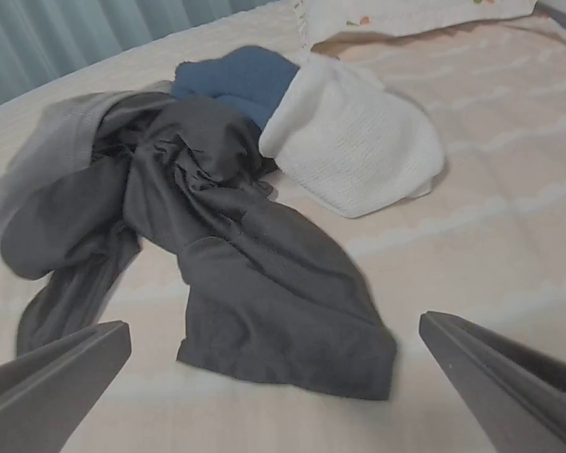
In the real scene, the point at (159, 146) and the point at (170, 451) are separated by 0.24 m, point to point.
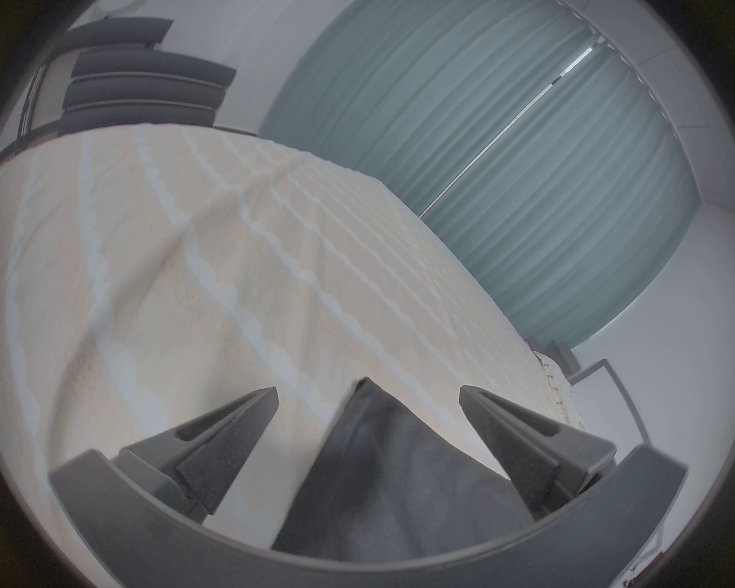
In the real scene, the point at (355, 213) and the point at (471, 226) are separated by 1.09 m, point to point.
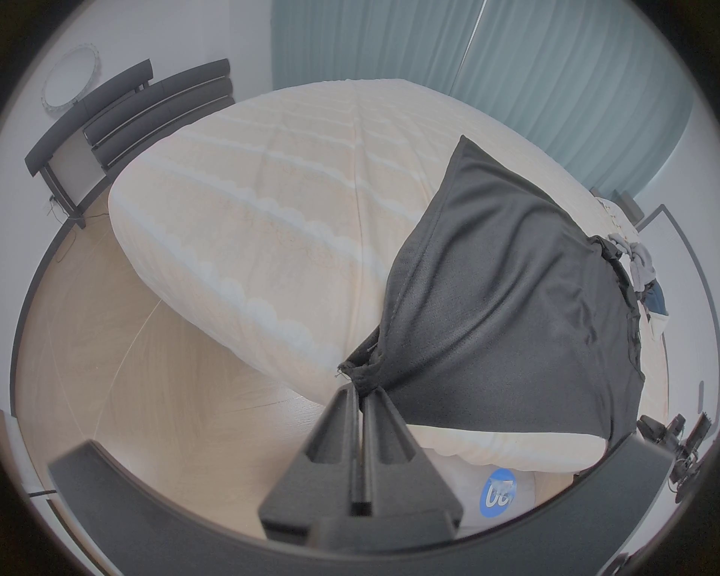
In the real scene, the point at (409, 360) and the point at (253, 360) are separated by 0.11 m, point to point.
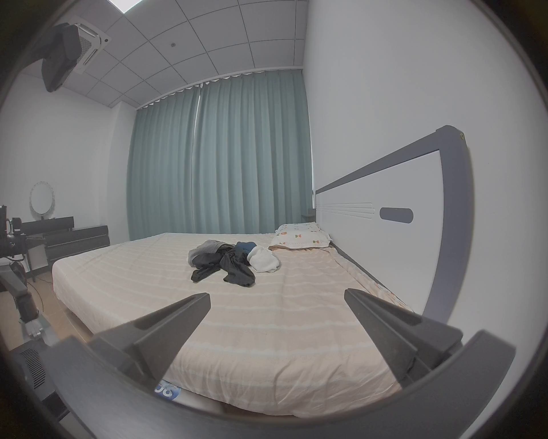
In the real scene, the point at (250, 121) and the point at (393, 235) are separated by 2.15 m, point to point.
